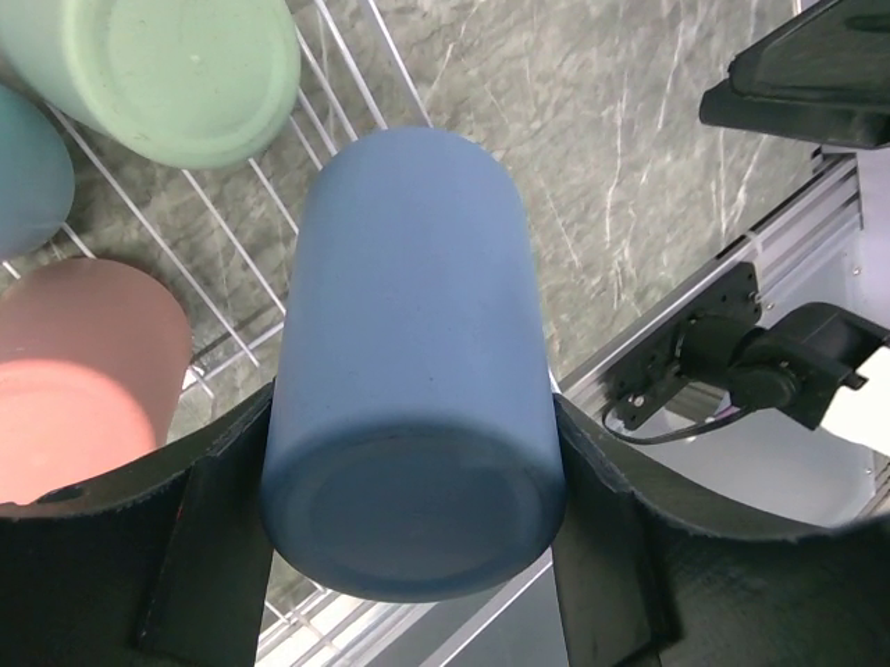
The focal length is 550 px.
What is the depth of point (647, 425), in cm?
52.3
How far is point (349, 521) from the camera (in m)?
0.102
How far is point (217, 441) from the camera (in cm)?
10.2
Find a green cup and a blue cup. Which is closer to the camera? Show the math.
Green cup: at (167, 70), depth: about 14.1 cm
Blue cup: at (410, 361), depth: about 9.8 cm
Comparison: 9.8 < 14.1
Answer: blue cup
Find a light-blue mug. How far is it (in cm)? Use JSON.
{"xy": [24, 174], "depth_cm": 18.9}
